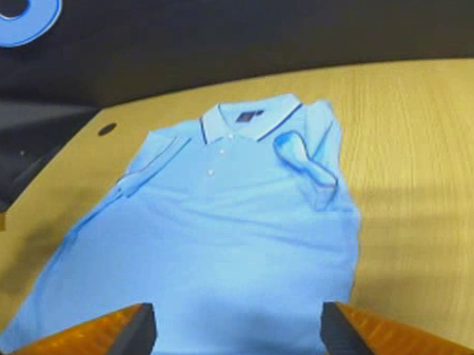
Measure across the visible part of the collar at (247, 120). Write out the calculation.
Real size ≈ 15.2 cm
Edge pixels: (201, 128), (291, 114)
Size in pixels = √((291 - 201)² + (128 - 114)²) = 91 px
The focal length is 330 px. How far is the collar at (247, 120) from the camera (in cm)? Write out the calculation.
Distance from the camera = focal length × real size / size in pixels = 330 × 15.2 / 91 = 55.1 cm
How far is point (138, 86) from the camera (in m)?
0.737
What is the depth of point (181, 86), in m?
0.734
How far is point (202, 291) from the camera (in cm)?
35.0
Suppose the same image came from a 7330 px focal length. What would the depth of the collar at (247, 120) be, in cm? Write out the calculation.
Distance from the camera = focal length × real size / size in pixels = 7330 × 15.2 / 91 = 1224.4 cm
